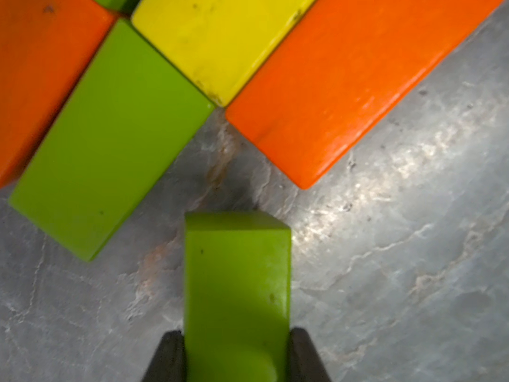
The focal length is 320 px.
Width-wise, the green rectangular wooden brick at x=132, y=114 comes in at 2.9 cm.
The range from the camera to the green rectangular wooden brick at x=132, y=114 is 8.0 cm.
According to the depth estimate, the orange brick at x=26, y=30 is 7.4 cm from the camera.
